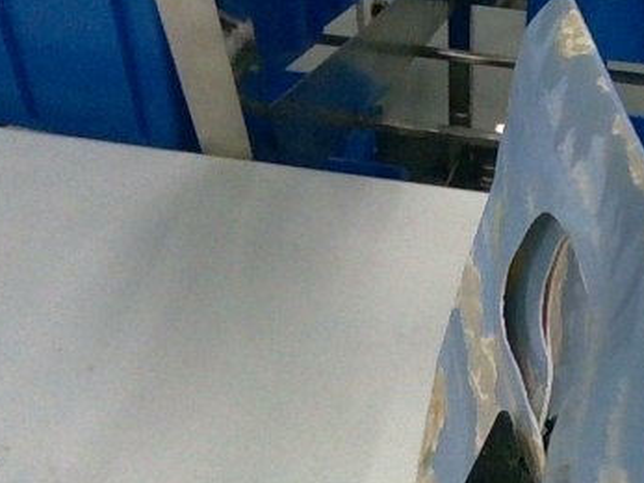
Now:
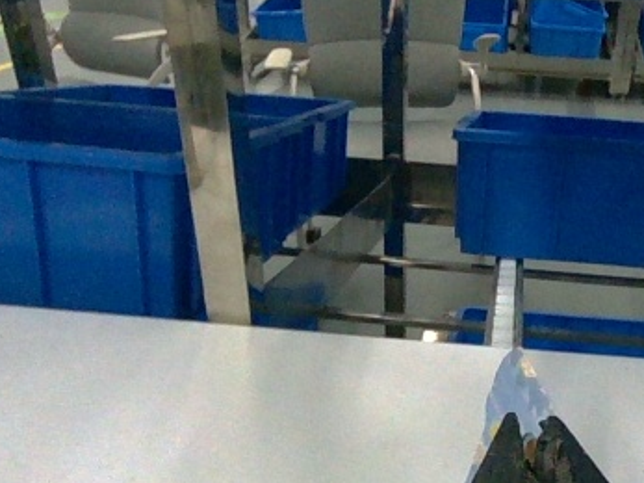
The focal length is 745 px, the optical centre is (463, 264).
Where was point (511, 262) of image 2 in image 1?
hidden
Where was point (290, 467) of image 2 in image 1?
[281, 362]
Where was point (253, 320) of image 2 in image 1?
[254, 153]
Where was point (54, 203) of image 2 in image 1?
out of view
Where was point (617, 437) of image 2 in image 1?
out of view
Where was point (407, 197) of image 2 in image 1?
out of view
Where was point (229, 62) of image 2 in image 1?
out of view
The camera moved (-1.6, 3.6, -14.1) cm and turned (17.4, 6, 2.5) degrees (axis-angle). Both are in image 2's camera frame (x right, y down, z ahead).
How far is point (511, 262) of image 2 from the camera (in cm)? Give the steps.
Match in image 1: hidden, so can't triangulate
Estimated depth ≈ 99.6 cm
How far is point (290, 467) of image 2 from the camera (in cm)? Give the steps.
Match in image 1: (281, 362)
Lens distortion: small
Corrected for the turn = (281, 362) rotated by (-17.4, -6, -2.5) degrees = (183, 629)
Shift in y = 629 - 467 = 162 px
Pixels from centre = 629 - 264 = 365 px
Depth = (focal length * move down - pixels from centre * move ahead) / shift = (745 * 3.6 - 365 * (-14.1)) / 162 = (2682 - (-5146.5)) / 162 = 7828.5 / 162 = 48.3 cm
